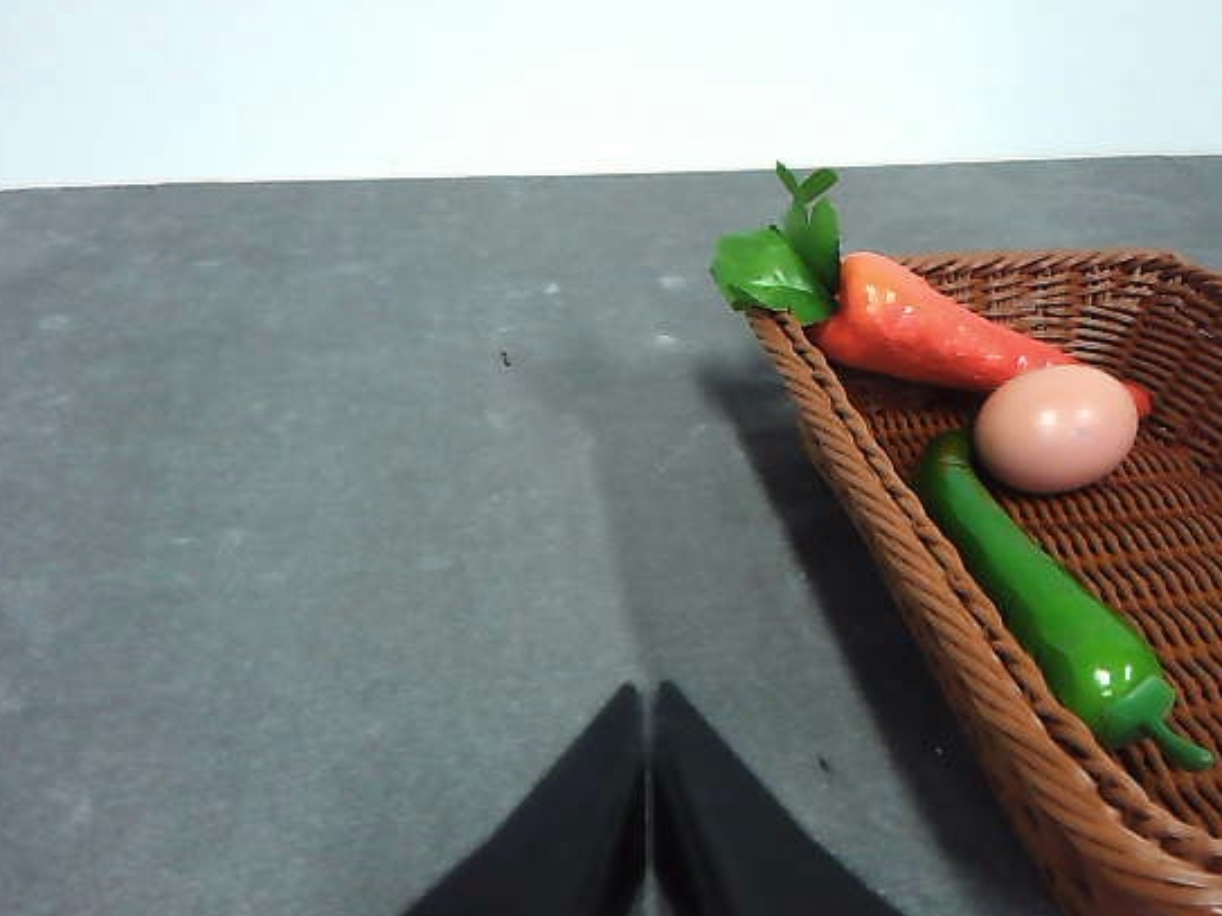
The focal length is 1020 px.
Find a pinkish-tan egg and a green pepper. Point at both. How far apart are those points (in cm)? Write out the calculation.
Pinkish-tan egg: at (1054, 428), depth: about 34.6 cm
Green pepper: at (1094, 656), depth: about 25.5 cm
Gap in the image plane: about 6.5 cm
Depth gap = 34.6 - 25.5 = 9.1 cm
Straight-line distance = sqrt(gap in the image plane^2 + depth gap^2) = sqrt(6.5^2 + 9.1^2) = 11.2 cm
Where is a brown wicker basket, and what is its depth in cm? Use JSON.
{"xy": [1214, 536], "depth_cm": 35.0}
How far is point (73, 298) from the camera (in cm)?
52.7
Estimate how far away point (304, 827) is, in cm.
25.7
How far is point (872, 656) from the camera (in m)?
0.313
